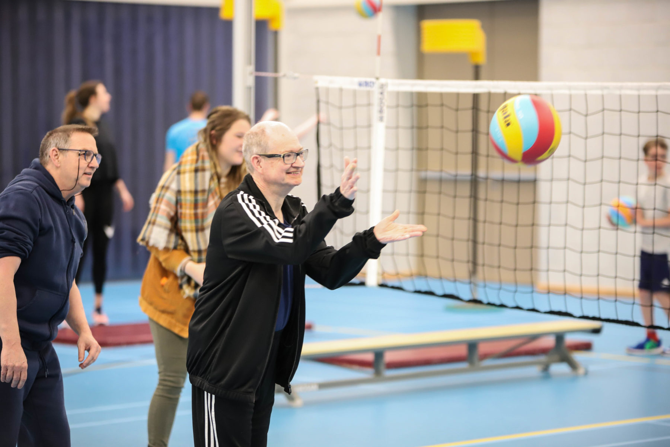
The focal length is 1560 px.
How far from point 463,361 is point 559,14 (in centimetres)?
683

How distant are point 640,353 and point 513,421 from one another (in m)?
3.42

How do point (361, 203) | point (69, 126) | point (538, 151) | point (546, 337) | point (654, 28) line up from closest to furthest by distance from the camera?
point (69, 126) < point (538, 151) < point (546, 337) < point (654, 28) < point (361, 203)

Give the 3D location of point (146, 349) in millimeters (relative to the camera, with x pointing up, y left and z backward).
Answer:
(-962, 1440, -11945)

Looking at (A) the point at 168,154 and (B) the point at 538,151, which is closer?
(B) the point at 538,151

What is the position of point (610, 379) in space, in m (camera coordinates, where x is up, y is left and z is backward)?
(-1.05, -1.86, -10.59)

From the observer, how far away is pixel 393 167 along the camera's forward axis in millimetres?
19406

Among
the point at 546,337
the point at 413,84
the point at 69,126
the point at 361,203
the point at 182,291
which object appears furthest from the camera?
the point at 361,203

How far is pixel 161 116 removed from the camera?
18.6 m

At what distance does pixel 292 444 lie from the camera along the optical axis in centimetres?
794

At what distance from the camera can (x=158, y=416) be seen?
6.42 meters

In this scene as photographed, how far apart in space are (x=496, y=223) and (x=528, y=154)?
958 cm

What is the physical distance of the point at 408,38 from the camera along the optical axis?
1942cm

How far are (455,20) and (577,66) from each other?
96.4 inches

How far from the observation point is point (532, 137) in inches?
302

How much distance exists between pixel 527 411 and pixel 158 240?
3397 millimetres

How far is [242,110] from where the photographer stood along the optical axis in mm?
9062

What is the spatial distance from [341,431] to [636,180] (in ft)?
27.4

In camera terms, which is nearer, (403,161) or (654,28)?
(654,28)

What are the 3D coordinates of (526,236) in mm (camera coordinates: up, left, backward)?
(-151, -2258, -18406)

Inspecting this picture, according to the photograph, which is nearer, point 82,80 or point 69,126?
point 69,126

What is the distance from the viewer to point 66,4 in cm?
1756

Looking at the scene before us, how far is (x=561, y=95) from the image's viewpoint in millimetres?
16687
